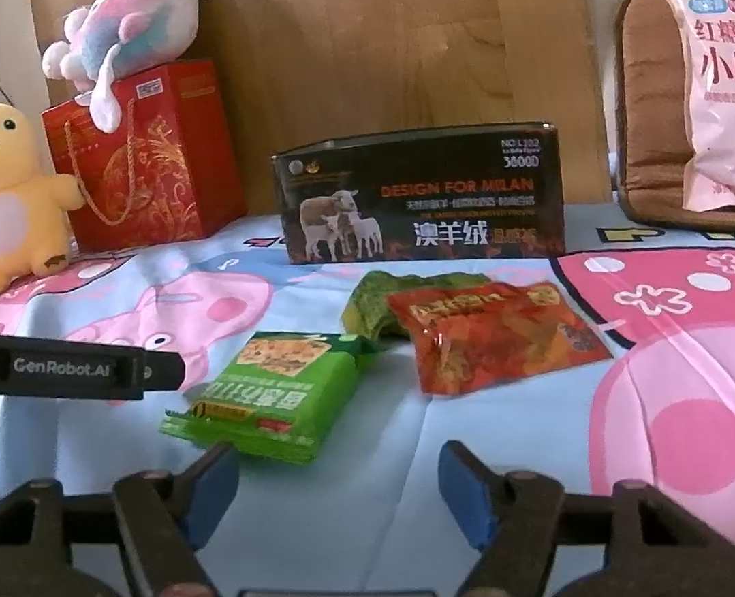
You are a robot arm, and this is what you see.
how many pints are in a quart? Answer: two pints
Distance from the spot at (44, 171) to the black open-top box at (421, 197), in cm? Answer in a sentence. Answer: It's about 45.7 cm.
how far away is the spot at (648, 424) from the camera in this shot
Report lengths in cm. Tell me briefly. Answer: Estimated at 16.2 cm.
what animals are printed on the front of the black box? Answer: sheep, a big one with lambs
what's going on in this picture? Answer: a gripper is reaching toward some small snack packets on a cartoon-print sheet, with a dark box, a gift bag and plush toys behind them.
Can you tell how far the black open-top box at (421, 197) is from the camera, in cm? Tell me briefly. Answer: 33.5 cm.
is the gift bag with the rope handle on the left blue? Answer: no, it's red
